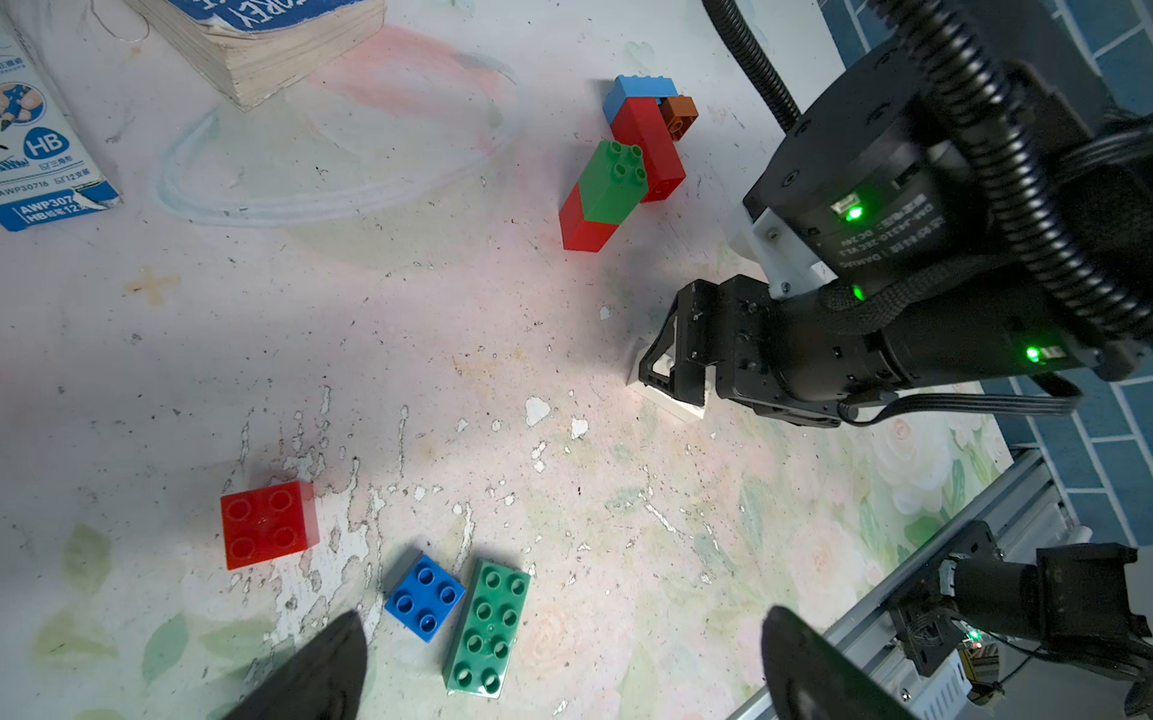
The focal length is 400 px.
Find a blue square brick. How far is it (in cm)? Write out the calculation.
Location: (424, 599)
Edge pixels: (401, 580), (448, 615)
Apparent span = √((448 - 401)² + (615 - 580)²) = 59 px
True span ≈ 3.2 cm
Depth = focal length · true span / apparent span = 400 · 3.2 / 59 = 21.7 cm
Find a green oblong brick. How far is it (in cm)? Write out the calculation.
Location: (488, 627)
Edge pixels: (459, 623), (515, 638)
Apparent span = √((515 - 459)² + (638 - 623)²) = 58 px
True span ≈ 3.4 cm
Depth = focal length · true span / apparent span = 400 · 3.4 / 58 = 23.4 cm
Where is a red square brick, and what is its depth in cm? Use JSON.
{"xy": [269, 524], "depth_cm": 19.0}
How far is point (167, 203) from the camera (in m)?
0.235
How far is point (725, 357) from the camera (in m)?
0.217
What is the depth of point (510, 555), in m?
0.264
